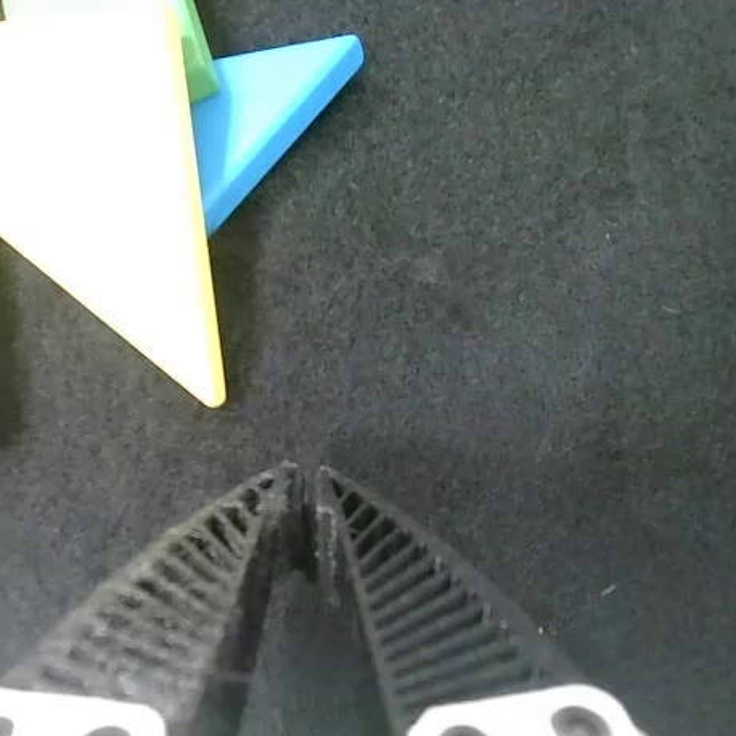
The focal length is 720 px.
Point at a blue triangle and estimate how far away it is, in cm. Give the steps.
Pixel: (273, 89)
Endpoints: (219, 79), (292, 143)
Size in pixels = sqrt((292 - 219)**2 + (143 - 79)**2) = 97 px
Physical size ~ 1.8 cm
Depth = focal length * physical size / size in pixels = 720 * 1.8 / 97 = 13.4 cm
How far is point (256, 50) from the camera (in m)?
0.151
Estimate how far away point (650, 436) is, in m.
0.142
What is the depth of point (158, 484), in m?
0.142
